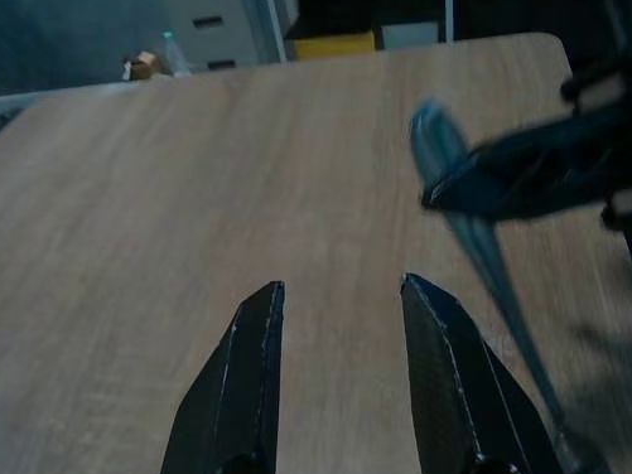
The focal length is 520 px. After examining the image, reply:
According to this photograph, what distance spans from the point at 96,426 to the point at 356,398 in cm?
14.7

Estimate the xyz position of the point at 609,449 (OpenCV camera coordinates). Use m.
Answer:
(0.125, 0.091, 0.227)

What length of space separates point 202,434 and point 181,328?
27.3 centimetres

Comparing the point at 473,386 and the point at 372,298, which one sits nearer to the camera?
the point at 473,386

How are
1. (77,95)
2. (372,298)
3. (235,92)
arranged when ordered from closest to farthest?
(372,298) < (235,92) < (77,95)

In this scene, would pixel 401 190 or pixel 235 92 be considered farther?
pixel 235 92

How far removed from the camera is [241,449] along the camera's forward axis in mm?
65

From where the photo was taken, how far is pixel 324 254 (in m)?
0.36

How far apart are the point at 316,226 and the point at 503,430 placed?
31.3 cm

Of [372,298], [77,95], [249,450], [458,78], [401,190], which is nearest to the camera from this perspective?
[249,450]

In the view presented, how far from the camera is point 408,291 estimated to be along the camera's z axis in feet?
0.35

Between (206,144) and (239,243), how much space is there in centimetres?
16.1

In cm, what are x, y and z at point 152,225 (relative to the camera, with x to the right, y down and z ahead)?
(-13.7, -1.0, 42.2)

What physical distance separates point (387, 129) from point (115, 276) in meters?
0.26

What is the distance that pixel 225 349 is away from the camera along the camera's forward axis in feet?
0.27

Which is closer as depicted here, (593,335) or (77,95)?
(593,335)

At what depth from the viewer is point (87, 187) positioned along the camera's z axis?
1.602ft

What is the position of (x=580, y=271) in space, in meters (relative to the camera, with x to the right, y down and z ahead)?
(0.149, 0.019, 0.297)

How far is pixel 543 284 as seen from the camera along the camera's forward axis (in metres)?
0.30

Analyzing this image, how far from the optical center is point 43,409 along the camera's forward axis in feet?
0.99

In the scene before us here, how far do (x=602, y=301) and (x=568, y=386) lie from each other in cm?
5.7

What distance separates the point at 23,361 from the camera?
13.10 inches

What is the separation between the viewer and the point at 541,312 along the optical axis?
0.932 ft
